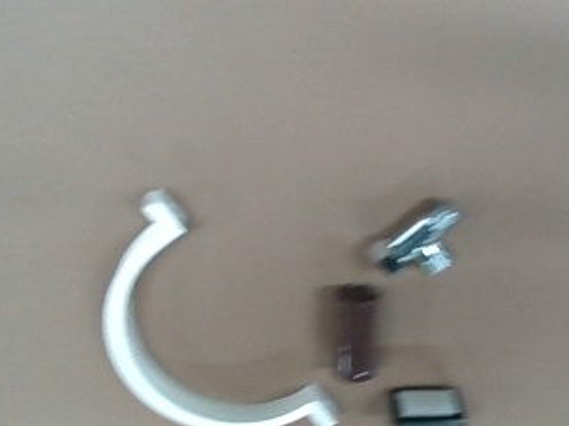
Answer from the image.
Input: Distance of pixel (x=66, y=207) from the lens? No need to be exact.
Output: ~19 inches
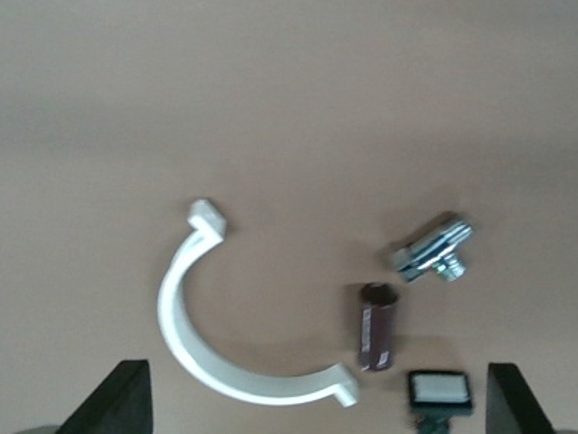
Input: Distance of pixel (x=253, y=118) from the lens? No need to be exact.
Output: ~15 inches
